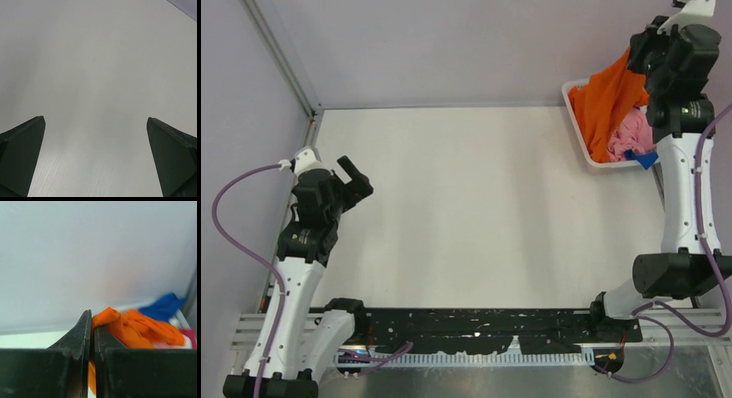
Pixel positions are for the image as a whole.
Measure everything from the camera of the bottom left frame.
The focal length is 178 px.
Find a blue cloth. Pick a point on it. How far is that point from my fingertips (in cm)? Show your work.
Where the fingertips would meet: pixel (93, 320), depth ≈ 14.9 cm
Blue cloth: pixel (163, 307), depth ≈ 57.6 cm
Forward = object depth − fingertip depth = 57.6 − 14.9 = 42.7 cm
Right of the fingertips ≈ 22.0 cm
Down from the fingertips ≈ 0.6 cm
Distance = √(forward² + right² + down²) = √(42.7² + 22.0² + 0.6²) = 48.0 cm
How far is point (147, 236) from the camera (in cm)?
43.4
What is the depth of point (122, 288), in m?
0.569
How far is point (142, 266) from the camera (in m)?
0.505
